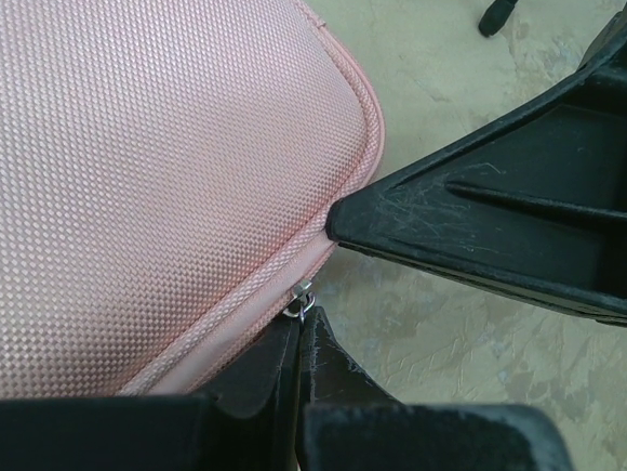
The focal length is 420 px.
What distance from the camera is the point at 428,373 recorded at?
0.23 metres

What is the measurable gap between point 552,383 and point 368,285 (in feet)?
0.51

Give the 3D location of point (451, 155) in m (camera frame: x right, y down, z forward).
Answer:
(0.040, -0.023, 0.120)

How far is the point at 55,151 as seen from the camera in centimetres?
10.5

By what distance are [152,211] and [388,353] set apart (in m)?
0.16

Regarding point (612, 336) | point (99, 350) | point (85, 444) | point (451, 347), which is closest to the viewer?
point (85, 444)

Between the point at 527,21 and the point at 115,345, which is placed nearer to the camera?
the point at 115,345

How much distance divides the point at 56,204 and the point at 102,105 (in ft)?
0.09

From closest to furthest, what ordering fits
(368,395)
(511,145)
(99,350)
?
1. (368,395)
2. (99,350)
3. (511,145)

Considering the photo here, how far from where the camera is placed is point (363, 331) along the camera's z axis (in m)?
0.23

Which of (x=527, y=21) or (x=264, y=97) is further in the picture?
(x=527, y=21)

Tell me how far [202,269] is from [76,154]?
0.139 ft

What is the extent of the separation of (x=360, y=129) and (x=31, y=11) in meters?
0.10

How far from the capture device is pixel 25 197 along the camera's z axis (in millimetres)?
100

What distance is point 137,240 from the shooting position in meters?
0.11

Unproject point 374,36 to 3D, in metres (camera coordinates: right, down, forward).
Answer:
(0.042, -0.136, 0.288)

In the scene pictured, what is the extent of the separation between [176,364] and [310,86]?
3.65 inches

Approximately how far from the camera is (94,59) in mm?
114

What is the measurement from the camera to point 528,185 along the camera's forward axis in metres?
0.12

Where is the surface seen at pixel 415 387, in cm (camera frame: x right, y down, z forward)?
(5.7, 8.4, 22.9)

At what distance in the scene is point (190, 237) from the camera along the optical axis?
111 mm

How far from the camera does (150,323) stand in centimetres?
10.4

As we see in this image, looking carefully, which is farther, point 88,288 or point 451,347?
point 451,347
